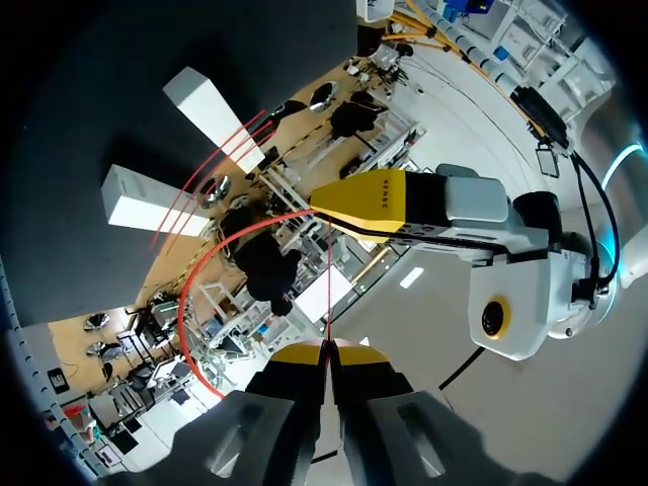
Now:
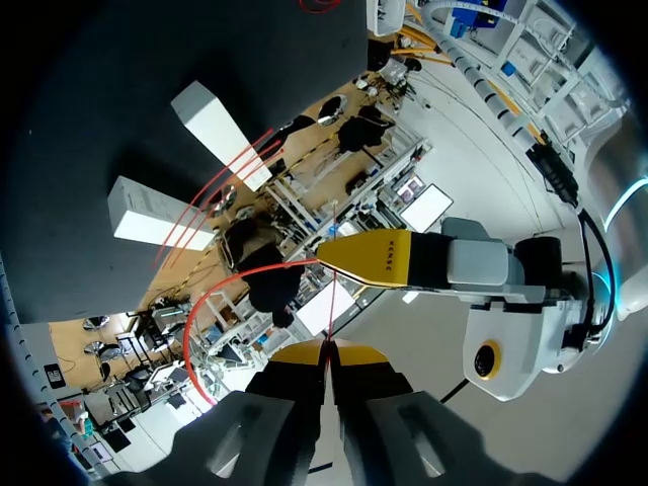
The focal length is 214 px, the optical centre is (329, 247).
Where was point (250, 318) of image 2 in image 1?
[249, 309]
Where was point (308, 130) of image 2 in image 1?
[300, 116]
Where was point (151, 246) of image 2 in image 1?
[145, 233]
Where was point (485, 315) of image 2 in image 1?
[488, 270]
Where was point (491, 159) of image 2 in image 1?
[485, 143]
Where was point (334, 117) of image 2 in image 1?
[326, 104]
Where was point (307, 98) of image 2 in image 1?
[299, 79]
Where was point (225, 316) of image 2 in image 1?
[224, 308]
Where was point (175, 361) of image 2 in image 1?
[177, 356]
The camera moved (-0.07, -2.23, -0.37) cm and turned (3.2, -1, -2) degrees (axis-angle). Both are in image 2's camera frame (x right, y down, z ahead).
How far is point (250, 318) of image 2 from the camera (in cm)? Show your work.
In image 1: (249, 309)
Lens distortion: too large to triangulate
Depth ≈ 435.1 cm
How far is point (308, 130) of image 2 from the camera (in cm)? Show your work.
In image 1: (300, 116)
Lens distortion: too large to triangulate
Depth ≈ 176.1 cm
